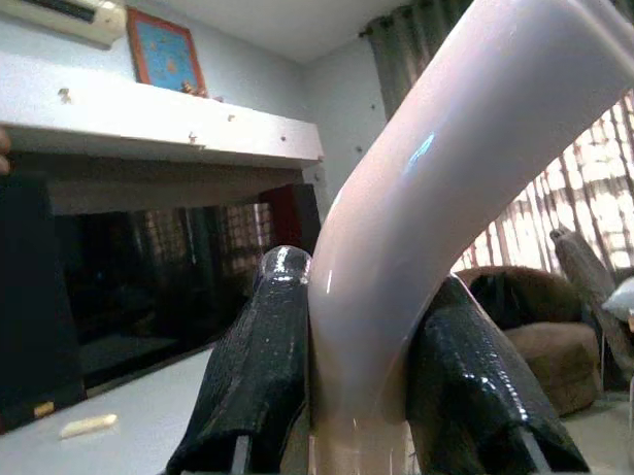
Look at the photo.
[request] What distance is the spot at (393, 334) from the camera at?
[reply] 6.6 cm.
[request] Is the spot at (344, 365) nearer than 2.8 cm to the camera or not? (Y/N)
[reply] N.
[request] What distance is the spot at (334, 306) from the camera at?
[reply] 6.8 cm.
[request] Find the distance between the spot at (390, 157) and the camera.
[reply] 6.4 cm.
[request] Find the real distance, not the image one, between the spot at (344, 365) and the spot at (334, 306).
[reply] 1.0 cm.
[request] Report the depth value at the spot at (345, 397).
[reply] 7.1 cm.
